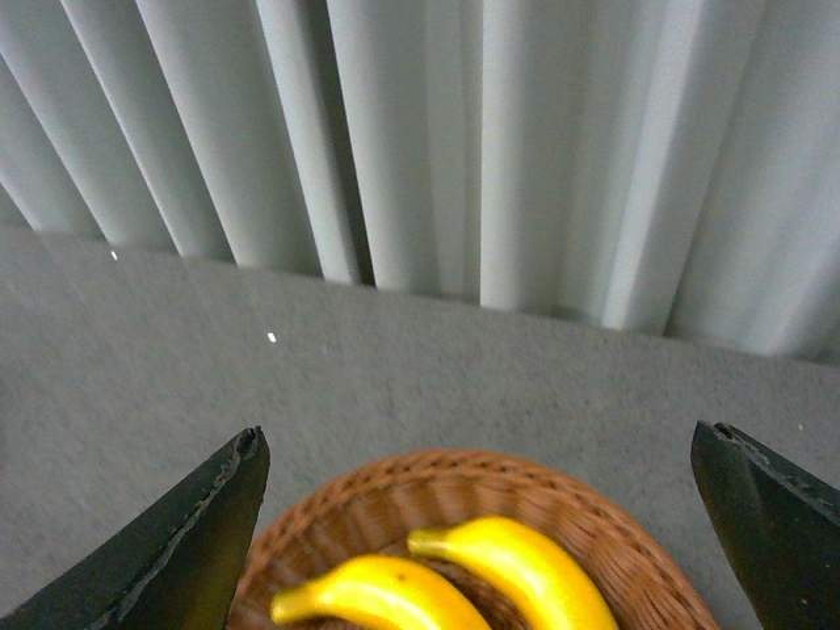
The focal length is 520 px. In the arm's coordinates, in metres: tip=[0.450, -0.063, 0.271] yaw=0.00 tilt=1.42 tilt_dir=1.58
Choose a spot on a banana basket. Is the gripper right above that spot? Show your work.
Banana basket: pixel (393, 499)
Spot straight below the gripper: below the image
Offset right in the image: about -0.040 m
Offset up in the image: about 0.110 m
Image right, in the arm's axes = (cos(yaw), sin(yaw)) = (cos(0.00), sin(0.00)) = (1.000, 0.000)
Image up, in the arm's axes = (-sin(yaw), cos(yaw)) = (0.000, 1.000)
Move = offset right * image right + offset up * image up = -0.040 * (1.000, 0.000) + 0.110 * (0.000, 1.000) = (-0.040, 0.110) m
Target = tip + move = (0.450, -0.063) + (-0.040, 0.110) = (0.410, 0.047) m
Distance to move = sqrt((-0.040)^2 + 0.110^2) = 0.117 m
Lined up (within 0.02 m)? 0.117 >= 0.02, so no
